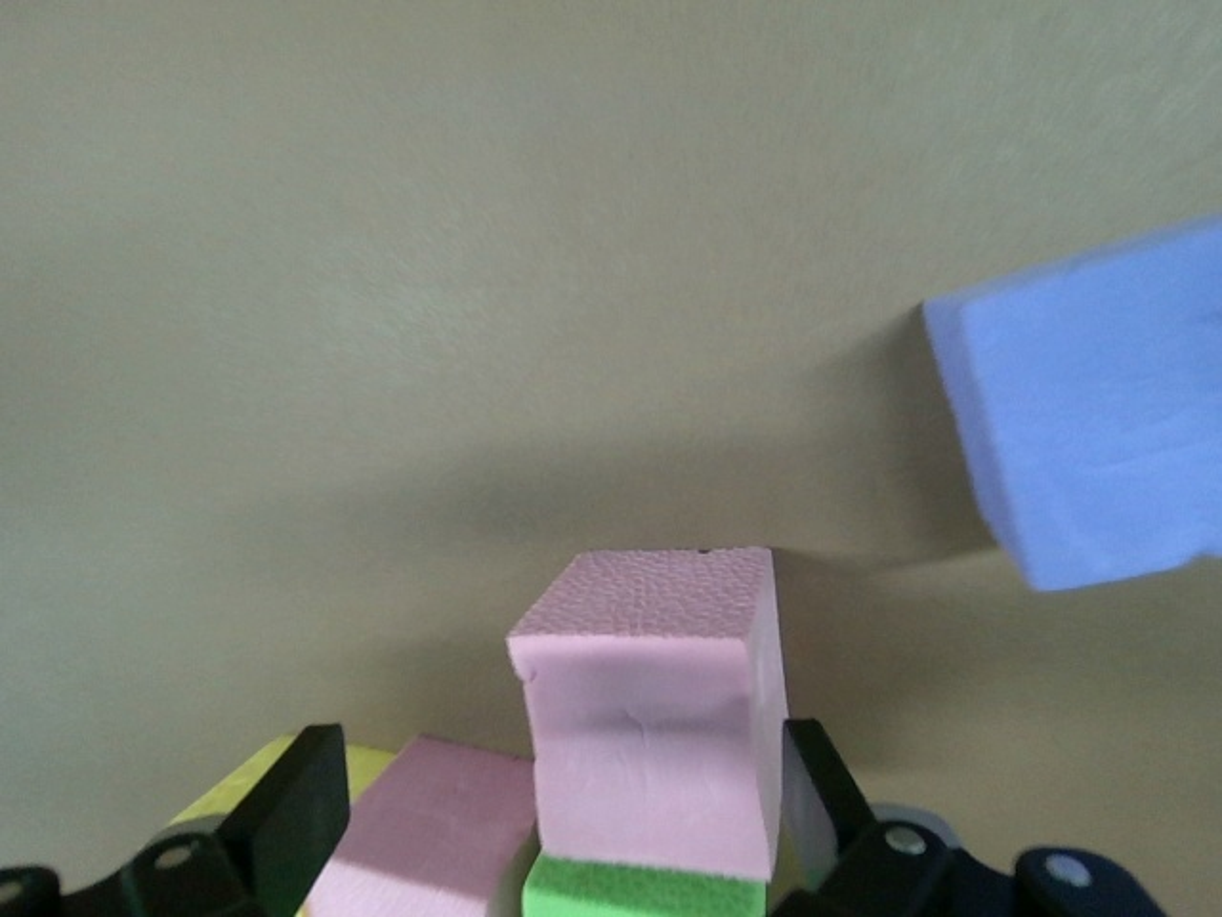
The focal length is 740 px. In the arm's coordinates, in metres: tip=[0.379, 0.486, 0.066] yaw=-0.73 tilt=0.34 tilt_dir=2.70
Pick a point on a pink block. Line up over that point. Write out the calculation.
Pink block: pixel (646, 654)
Where the gripper would land: (577, 714)
Offset right in the image ≈ 0.017 m
Offset up in the image ≈ 0.017 m
Image right, in the arm's axes = (cos(yaw), sin(yaw)) = (cos(-0.73), sin(-0.73)) = (0.745, -0.667)
Image up, in the arm's axes = (-sin(yaw), cos(yaw)) = (0.667, 0.745)
Move = offset right · image right + offset up · image up = 0.017 · (0.745, -0.667) + 0.017 · (0.667, 0.745) = (0.024, 0.001) m
Goal = tip + move = (0.379, 0.486) + (0.024, 0.001) = (0.403, 0.487) m
Length of the move = √(0.024² + 0.001²) = 0.024 m
Lined up already (within 0.02 m)? 0.024 ≥ 0.02, so no
